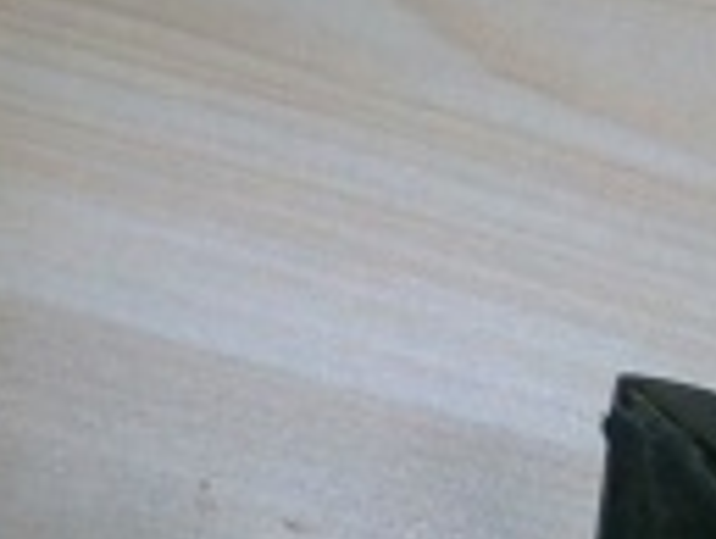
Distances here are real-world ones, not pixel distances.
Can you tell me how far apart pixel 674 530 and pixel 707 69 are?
0.101m

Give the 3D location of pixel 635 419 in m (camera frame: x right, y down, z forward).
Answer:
(0.021, 0.012, 0.095)

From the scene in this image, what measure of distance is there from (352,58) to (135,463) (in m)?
0.067

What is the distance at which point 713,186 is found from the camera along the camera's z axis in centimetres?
16.4

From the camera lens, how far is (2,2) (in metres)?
0.164

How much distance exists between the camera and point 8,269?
0.458ft

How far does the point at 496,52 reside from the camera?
0.172m

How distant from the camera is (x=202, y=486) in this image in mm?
128

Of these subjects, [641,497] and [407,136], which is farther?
[407,136]

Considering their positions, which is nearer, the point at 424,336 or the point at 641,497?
the point at 641,497

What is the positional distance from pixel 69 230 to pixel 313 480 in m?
0.043

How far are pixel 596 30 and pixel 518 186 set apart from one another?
0.031 metres

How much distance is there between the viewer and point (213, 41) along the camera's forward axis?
16.5 centimetres

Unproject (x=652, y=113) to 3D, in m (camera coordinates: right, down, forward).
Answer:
(0.038, -0.020, 0.169)

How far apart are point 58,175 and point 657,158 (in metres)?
0.077

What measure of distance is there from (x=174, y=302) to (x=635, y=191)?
0.061m

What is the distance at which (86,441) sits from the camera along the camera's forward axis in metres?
0.129

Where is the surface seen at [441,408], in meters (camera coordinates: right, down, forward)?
(0.009, 0.016, 0.138)

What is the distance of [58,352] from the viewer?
134 mm

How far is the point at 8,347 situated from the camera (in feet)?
0.439
